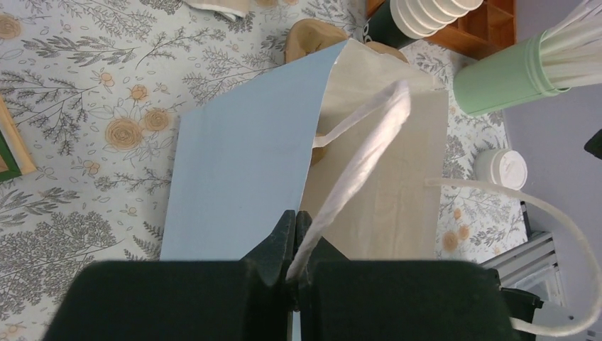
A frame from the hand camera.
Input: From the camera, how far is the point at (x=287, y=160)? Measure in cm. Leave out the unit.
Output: 16.8
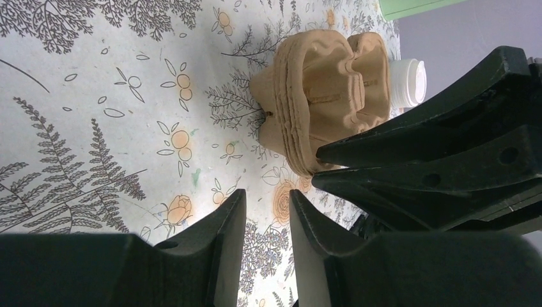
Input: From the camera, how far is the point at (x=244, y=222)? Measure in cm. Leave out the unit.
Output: 13.9
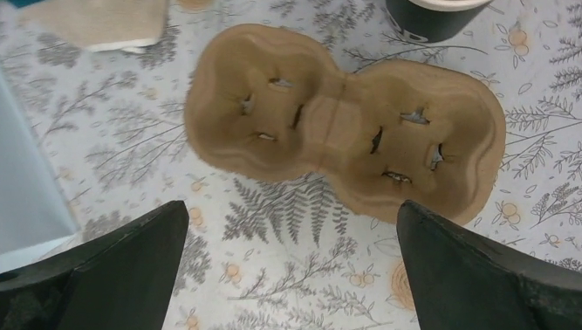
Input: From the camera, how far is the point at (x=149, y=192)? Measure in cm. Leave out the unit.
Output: 34.5
